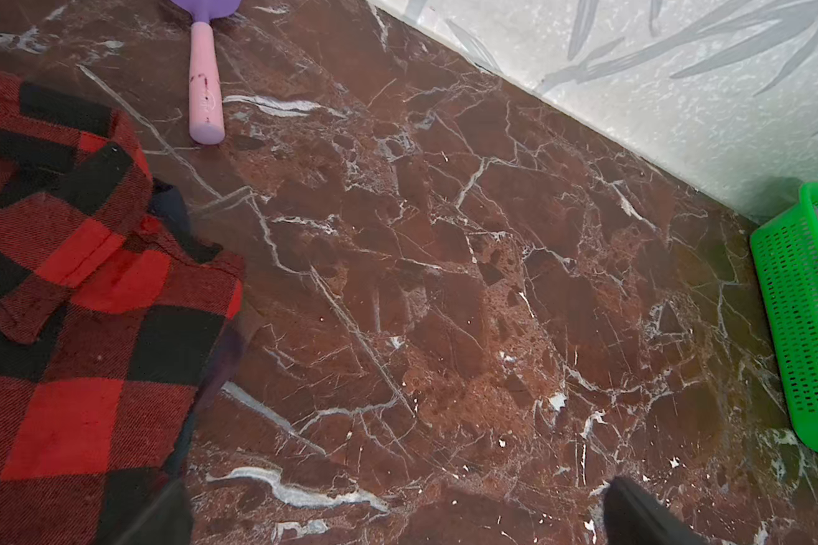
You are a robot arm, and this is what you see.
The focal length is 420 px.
Query: Pretend the robot grabs the pink handle and brings it to the red-and-black plaid shirt at (15, 319). Does the gripper carry it left or right in the frame?
Result: left
Query: Down or up — which way should the gripper shift in the frame to approach the pink handle?
Result: up
Query: in terms of distance from the camera, is the pink handle farther or closer than the red-and-black plaid shirt at (15, 319)?
Result: farther
